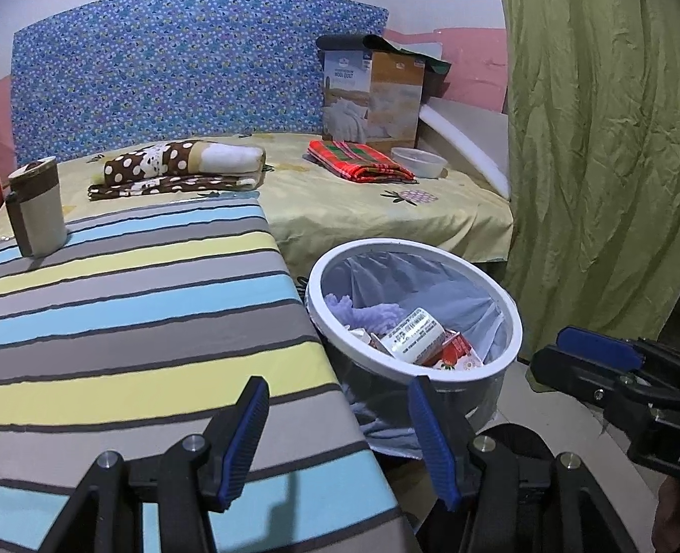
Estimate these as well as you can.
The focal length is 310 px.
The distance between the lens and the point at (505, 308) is 33.1 centimeters.
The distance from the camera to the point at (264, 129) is 139.9 centimeters.
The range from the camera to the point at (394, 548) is 12.3 centimeters.
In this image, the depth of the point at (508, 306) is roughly 32.7 centimeters.
